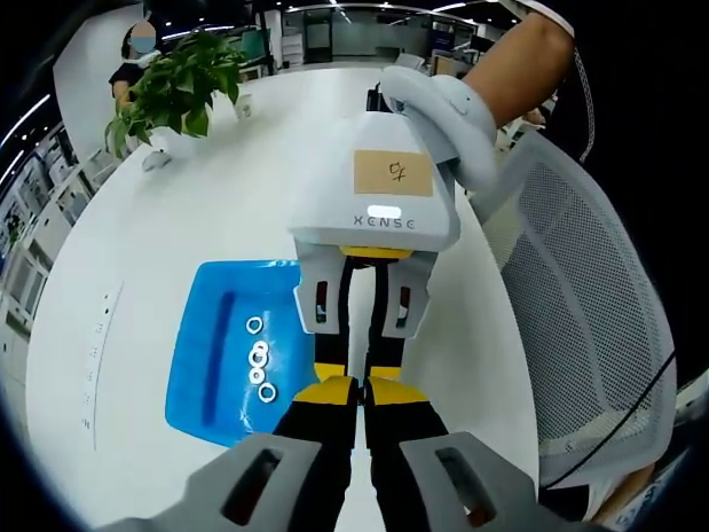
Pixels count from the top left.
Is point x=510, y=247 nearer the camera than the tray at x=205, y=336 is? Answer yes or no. no
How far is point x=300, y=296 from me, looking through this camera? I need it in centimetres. I'd say 14.6 cm.
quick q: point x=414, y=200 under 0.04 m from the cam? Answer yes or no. no
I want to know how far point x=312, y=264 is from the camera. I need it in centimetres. About 14.1 cm.
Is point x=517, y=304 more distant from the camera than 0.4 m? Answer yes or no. no
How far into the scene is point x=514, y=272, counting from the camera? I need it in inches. It's 12.2 in away.
